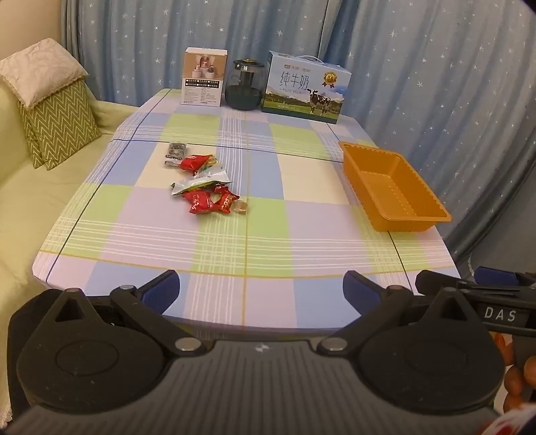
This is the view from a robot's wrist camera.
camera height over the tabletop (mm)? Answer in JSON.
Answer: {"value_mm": 312}
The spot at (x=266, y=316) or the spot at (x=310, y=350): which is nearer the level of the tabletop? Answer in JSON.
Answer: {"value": "spot at (x=266, y=316)"}
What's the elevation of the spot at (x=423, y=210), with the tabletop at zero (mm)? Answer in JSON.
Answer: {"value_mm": 27}
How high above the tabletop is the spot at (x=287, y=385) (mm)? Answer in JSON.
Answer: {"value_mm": 254}
